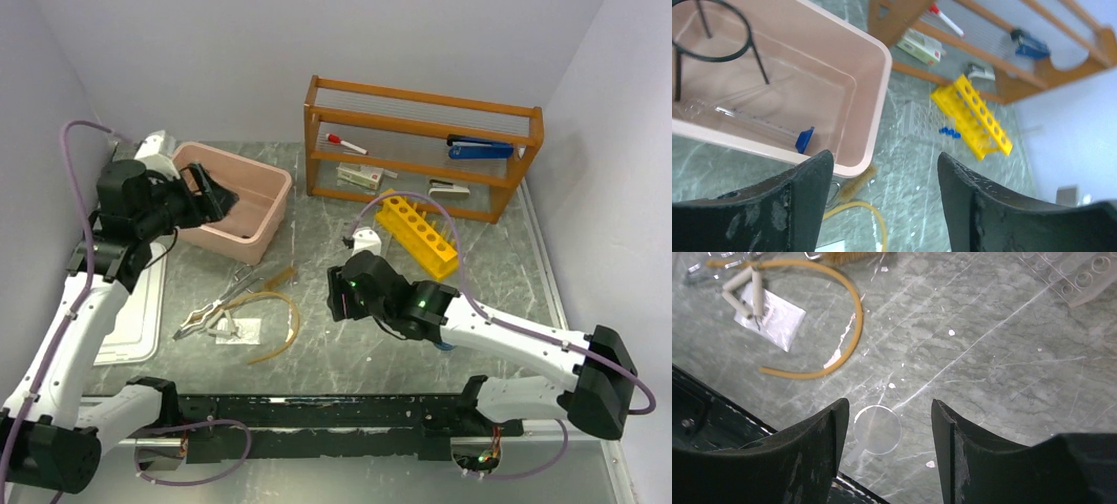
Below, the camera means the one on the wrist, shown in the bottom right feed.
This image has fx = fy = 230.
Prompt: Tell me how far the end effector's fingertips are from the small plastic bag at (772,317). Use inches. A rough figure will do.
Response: approx 10 in

